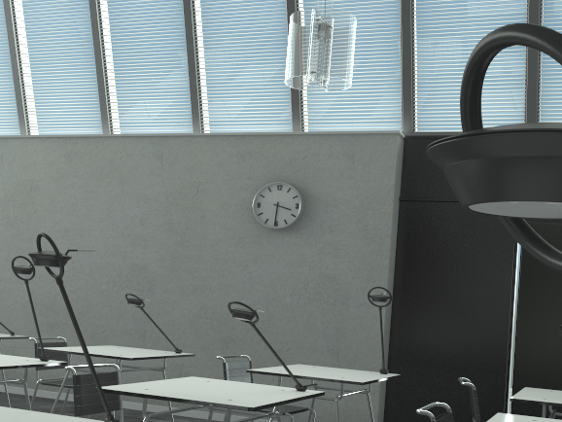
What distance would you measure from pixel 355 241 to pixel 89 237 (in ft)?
8.46

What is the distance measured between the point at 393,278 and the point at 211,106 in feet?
7.60

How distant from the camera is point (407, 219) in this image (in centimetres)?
728

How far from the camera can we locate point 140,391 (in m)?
3.45

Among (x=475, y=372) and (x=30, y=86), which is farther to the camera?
(x=30, y=86)

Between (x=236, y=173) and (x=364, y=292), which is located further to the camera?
(x=236, y=173)

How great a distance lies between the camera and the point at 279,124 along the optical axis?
7.81 metres

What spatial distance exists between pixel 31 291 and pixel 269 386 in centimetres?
477

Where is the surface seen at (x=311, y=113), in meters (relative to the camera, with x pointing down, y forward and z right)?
(-0.86, 7.68, 0.27)

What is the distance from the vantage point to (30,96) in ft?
28.5

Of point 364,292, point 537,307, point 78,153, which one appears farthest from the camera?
point 78,153

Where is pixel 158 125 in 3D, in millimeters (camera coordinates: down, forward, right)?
(-815, 8243, -1180)

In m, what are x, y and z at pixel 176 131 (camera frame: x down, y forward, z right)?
(-0.75, 8.14, -0.99)

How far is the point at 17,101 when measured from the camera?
8693 mm

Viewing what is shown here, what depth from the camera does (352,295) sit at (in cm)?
712

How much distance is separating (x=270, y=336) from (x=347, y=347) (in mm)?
677

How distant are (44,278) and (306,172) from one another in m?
2.79

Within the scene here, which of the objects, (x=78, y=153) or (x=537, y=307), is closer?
(x=537, y=307)

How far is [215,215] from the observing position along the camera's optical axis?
7654 mm

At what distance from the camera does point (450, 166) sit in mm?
448

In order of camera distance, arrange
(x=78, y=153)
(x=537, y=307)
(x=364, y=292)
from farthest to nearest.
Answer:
(x=78, y=153)
(x=364, y=292)
(x=537, y=307)

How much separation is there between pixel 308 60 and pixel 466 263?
10.1 feet

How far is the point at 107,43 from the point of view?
8251 mm
